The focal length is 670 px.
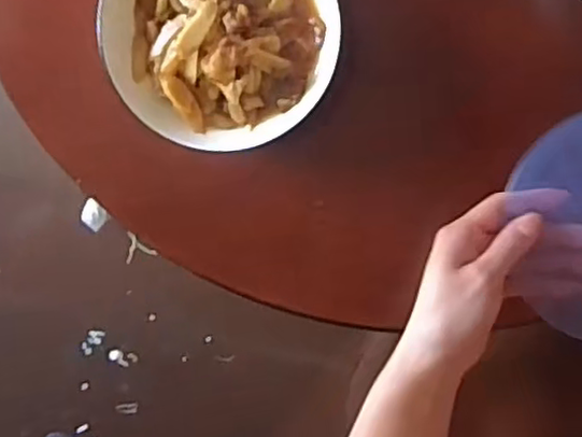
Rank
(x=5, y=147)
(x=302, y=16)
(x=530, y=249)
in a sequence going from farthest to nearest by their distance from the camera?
(x=5, y=147), (x=302, y=16), (x=530, y=249)

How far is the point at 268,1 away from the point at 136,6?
0.327 ft

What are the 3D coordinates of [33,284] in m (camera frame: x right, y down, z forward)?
(-0.220, 0.056, 0.649)

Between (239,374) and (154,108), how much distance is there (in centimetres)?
24.6

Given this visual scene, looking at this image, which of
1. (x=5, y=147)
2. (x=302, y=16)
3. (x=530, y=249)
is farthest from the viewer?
(x=5, y=147)

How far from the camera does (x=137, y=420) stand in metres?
0.645

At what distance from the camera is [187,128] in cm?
52.3

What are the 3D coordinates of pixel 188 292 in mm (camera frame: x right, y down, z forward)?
(-85, 63, 620)

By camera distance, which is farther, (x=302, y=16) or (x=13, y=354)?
(x=13, y=354)

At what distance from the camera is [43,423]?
67.1cm

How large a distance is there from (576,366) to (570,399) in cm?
3.2

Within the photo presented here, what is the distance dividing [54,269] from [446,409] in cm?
38.5

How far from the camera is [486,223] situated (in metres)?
0.406

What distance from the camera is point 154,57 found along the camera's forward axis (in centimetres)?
52.0

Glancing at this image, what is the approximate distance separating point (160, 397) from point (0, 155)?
10.06 inches

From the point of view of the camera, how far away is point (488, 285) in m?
0.386

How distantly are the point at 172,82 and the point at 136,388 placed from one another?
0.936ft

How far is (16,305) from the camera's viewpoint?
25.80 inches

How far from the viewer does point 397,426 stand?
0.403 meters

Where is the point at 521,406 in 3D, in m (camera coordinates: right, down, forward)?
(0.231, 0.189, 0.655)

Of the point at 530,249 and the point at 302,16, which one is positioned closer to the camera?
the point at 530,249

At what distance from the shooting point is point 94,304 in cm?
64.0

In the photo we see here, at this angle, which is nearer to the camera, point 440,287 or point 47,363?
point 440,287
